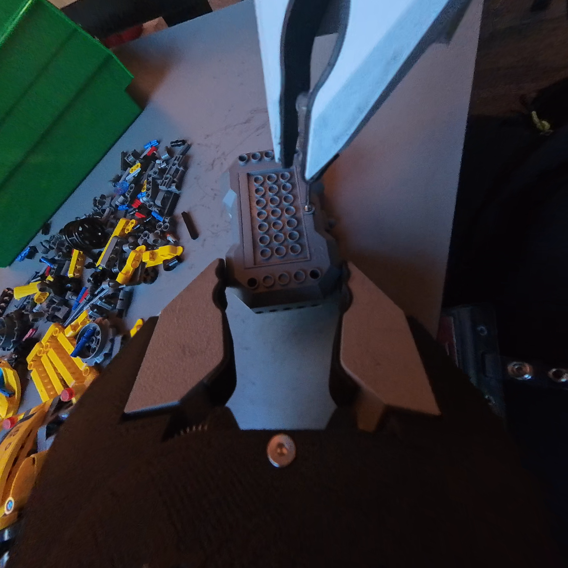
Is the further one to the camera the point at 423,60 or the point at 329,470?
the point at 423,60

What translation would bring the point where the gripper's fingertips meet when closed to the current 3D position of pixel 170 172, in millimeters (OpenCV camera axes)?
(-108, -92, 75)

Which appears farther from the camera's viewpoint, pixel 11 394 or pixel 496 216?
pixel 11 394

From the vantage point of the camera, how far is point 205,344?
0.259 ft

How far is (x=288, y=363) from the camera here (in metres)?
0.15

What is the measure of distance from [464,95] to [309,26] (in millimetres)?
139

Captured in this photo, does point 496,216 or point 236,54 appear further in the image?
point 236,54

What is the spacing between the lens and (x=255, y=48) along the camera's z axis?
24.0 centimetres

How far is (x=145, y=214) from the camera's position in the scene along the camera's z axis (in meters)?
0.23

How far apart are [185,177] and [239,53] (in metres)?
0.15

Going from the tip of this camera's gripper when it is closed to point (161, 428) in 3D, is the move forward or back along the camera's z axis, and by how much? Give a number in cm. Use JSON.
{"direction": "back", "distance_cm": 9.5}

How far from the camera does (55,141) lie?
25.2cm

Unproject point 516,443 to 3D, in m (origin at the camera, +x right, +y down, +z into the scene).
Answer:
(0.125, 0.086, 0.128)

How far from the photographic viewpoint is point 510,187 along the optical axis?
7.48 inches

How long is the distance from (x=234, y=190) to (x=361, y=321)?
10.5 centimetres

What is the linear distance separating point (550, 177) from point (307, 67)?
0.688 ft

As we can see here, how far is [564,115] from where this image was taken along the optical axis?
0.30 m

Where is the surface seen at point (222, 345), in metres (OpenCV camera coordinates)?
(-0.020, 0.020, 0.079)

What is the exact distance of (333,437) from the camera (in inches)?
2.04

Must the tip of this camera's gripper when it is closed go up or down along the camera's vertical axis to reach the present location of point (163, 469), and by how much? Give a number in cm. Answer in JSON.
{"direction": "down", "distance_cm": 5.2}

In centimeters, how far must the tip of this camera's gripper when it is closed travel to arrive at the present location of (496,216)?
17.6

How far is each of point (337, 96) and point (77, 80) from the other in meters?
0.31

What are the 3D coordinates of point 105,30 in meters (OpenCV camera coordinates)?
(-0.277, -0.394, 0.370)

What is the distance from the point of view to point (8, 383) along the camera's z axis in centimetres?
23.6

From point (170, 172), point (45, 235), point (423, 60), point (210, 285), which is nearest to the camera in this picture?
point (210, 285)

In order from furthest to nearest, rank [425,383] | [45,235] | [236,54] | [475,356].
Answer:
[45,235] > [236,54] > [475,356] > [425,383]

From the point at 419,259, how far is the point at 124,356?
15.0 cm
